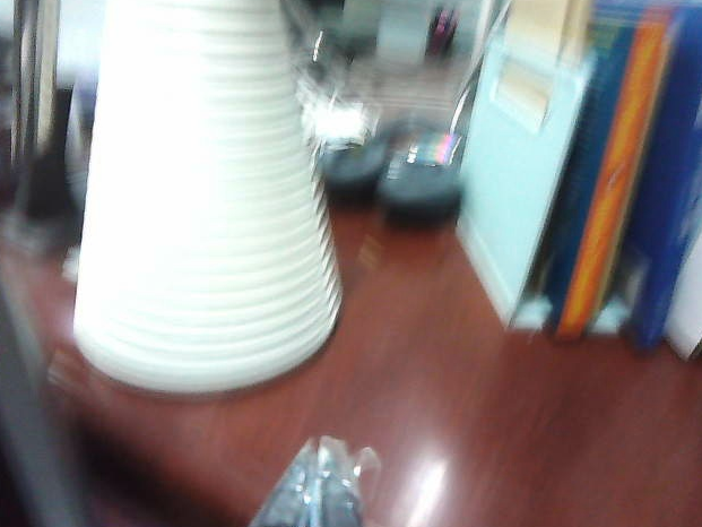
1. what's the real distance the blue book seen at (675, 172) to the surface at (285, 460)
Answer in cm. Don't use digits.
Thirty centimetres
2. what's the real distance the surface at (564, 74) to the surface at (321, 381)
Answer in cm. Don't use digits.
Twenty-six centimetres
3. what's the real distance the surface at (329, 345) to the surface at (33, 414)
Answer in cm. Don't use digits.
Twenty centimetres
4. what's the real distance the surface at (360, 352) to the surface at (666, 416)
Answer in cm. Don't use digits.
Twenty centimetres
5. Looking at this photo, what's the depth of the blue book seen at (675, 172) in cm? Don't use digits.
Thirty-three centimetres
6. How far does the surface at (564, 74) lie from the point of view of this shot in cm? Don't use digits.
Thirty-four centimetres
